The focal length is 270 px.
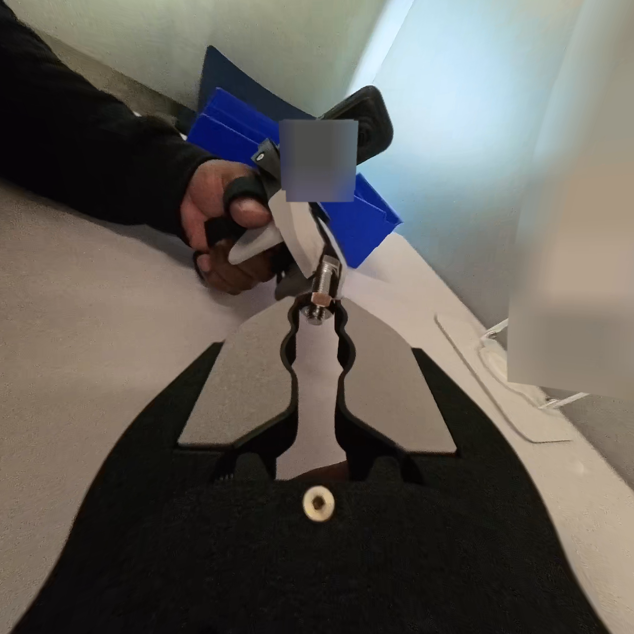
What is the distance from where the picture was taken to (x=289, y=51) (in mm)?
1012

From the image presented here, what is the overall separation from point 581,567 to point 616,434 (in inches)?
10.89

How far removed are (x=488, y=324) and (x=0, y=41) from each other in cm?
73.2

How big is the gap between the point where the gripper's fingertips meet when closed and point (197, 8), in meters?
1.293

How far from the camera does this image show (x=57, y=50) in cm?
82.7

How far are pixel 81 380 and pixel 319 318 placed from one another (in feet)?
0.449

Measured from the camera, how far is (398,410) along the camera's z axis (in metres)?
0.070

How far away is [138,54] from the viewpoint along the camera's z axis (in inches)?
35.46

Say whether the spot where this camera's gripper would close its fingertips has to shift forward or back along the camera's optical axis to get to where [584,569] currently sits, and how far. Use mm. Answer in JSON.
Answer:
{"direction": "forward", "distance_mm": 84}

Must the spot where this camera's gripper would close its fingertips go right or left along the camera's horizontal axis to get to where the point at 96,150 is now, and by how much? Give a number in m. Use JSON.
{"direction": "left", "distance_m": 0.176}

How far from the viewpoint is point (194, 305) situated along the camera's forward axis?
22.2cm

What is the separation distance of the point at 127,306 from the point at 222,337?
69 mm

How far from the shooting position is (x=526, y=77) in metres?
0.583

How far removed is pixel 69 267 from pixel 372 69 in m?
1.357

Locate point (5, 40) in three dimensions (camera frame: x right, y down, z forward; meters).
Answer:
(-0.222, -0.197, 0.190)

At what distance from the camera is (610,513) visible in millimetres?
304

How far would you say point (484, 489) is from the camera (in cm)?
5.4

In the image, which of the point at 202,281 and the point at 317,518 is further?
the point at 202,281

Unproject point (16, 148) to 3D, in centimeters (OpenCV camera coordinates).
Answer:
(-23.1, -12.9, 20.4)

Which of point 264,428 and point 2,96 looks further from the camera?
point 2,96

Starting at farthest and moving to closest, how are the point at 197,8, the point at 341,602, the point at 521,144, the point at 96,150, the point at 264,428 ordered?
the point at 197,8 → the point at 521,144 → the point at 96,150 → the point at 264,428 → the point at 341,602

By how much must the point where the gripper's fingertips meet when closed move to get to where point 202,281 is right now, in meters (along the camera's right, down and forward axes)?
(-0.106, -0.022, 0.103)

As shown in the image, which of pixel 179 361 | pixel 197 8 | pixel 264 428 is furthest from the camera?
pixel 197 8

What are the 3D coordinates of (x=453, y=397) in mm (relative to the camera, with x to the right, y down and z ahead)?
(38, 22, 73)

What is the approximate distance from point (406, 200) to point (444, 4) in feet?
1.977

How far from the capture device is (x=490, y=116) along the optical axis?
637mm

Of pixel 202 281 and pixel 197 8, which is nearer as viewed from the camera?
pixel 202 281
